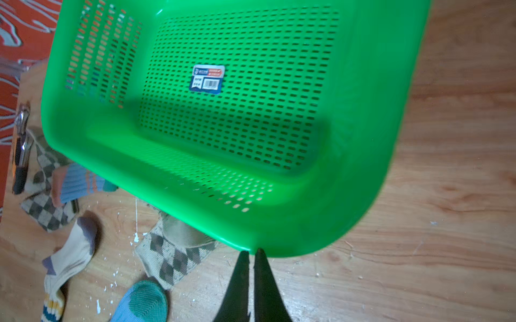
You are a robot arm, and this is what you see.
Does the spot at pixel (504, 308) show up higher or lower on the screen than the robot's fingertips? lower
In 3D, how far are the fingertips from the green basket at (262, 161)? 4.6 in
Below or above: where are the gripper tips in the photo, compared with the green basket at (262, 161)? below
